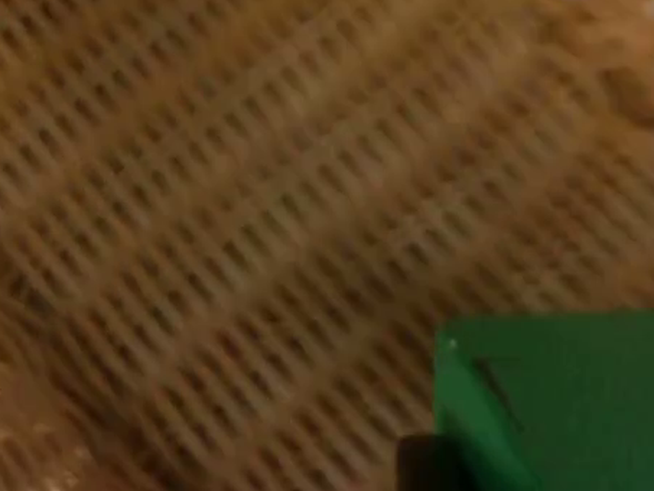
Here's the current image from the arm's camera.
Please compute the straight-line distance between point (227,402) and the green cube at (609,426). 10.7 cm
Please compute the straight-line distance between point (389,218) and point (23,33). 9.5 cm
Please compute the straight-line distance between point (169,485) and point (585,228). 10.1 cm
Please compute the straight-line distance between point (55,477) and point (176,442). 2.6 cm
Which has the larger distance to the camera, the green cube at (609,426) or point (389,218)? point (389,218)
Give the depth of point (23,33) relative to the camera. 20.4 cm
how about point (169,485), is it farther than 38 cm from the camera no
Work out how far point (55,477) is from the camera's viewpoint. 16.5 cm
